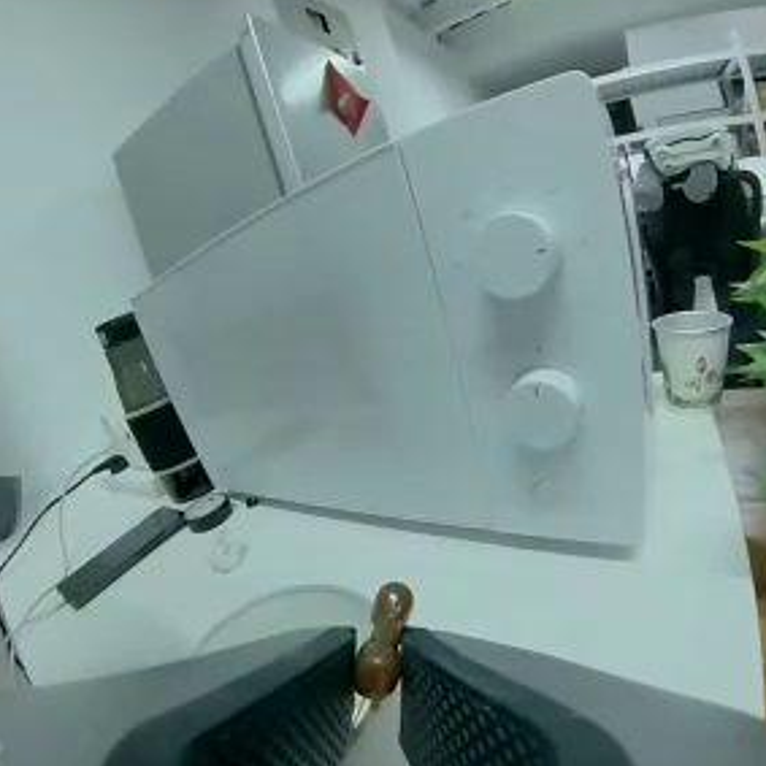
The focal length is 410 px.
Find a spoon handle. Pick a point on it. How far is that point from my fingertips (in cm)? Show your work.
Where the fingertips would meet: at (356, 631), depth ≈ 10.7 cm
Spoon handle: at (385, 623), depth ≈ 10.8 cm
Ahead = object depth - fingertip depth = 10.8 - 10.7 = 0.1 cm
Right of the fingertips ≈ 0.8 cm
Down from the fingertips ≈ -0.2 cm
Total distance = √(ahead² + right² + down²) = √(0.1² + 0.8² + (-0.2)²) = 0.8 cm
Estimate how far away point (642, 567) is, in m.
0.217
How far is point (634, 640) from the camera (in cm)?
17.9
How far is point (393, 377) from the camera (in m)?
0.255
